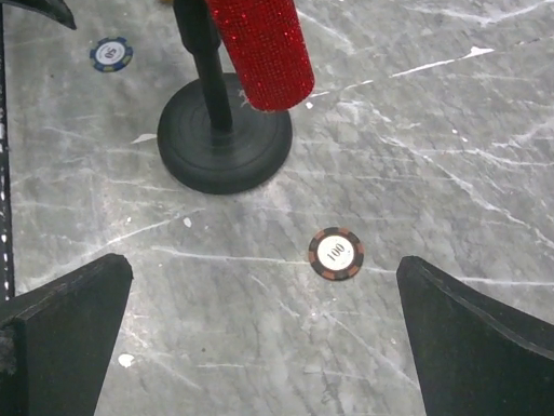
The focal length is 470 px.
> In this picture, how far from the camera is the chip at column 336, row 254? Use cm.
34.1
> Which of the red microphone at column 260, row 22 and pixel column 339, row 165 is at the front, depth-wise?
red microphone at column 260, row 22
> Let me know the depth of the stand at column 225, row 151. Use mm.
364
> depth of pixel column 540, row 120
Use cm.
38.4
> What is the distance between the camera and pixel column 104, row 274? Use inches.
5.1
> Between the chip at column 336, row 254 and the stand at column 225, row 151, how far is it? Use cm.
11.6
